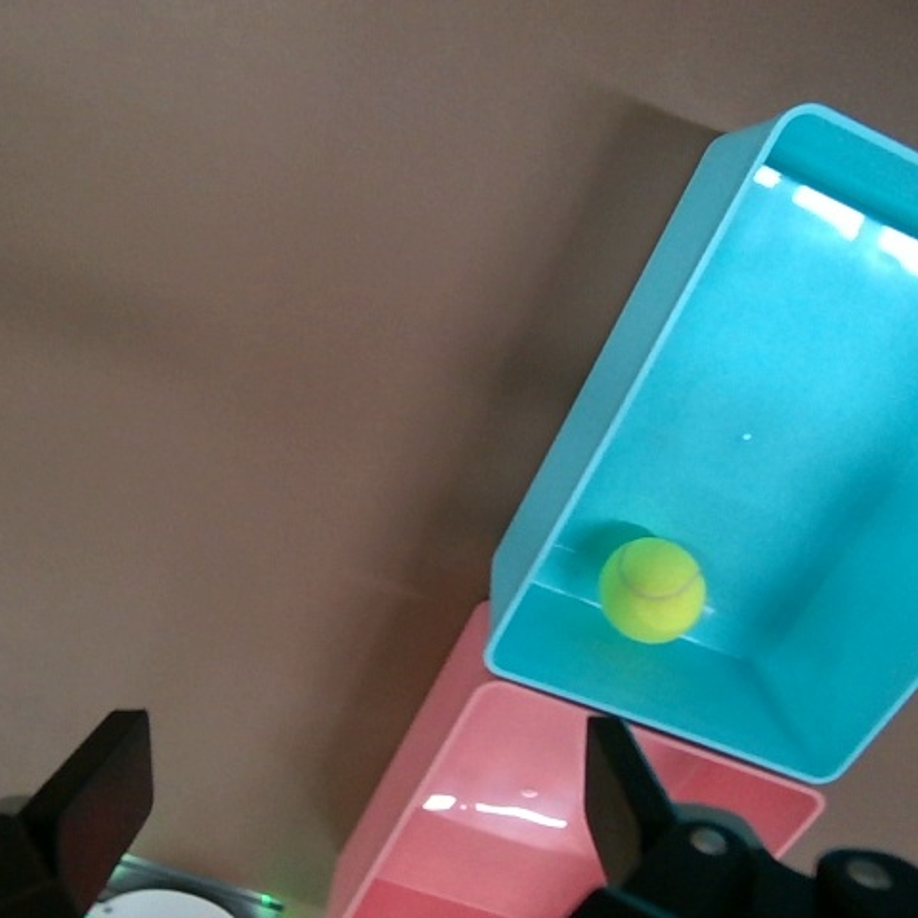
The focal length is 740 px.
[request] width of the ball at <653, 591>?
[1] 3.1 cm
[2] 13.8 cm
[3] 6.5 cm
[4] 29.0 cm
[reply] 3
[request] Which is the closer of the two, the ball at <653, 591> or the blue bin at <582, 450>?
[1] the ball
[2] the blue bin
[reply] 2
